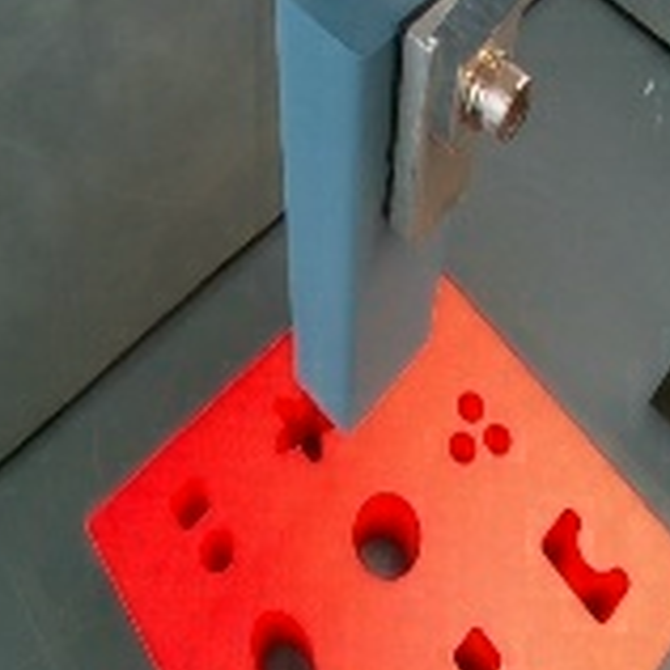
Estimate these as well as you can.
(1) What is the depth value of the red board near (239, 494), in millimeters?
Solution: 356 mm
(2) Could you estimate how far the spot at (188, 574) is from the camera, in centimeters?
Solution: 33.8 cm
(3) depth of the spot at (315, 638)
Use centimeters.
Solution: 32.6 cm
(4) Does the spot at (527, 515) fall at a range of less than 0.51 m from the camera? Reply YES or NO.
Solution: YES
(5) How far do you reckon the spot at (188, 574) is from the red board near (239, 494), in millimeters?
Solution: 40 mm
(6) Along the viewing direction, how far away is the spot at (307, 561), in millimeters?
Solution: 341 mm
